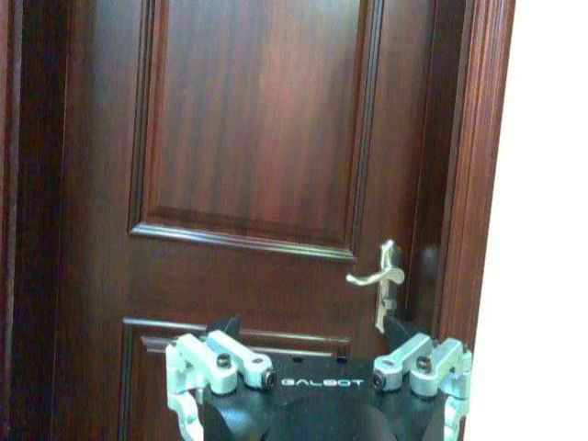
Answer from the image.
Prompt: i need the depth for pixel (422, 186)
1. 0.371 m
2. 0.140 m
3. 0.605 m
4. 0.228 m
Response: 3

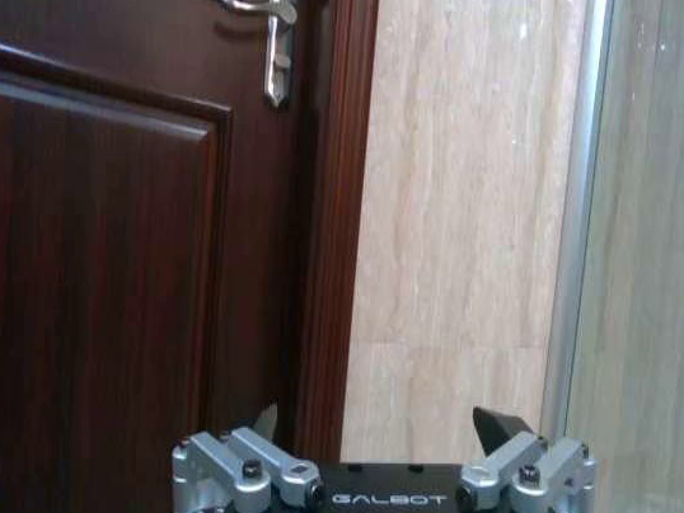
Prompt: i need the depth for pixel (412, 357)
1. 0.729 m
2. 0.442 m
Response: 1

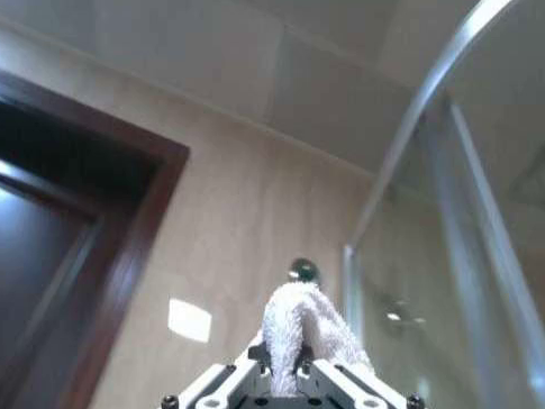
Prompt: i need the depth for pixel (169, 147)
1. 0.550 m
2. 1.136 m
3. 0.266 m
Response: 2

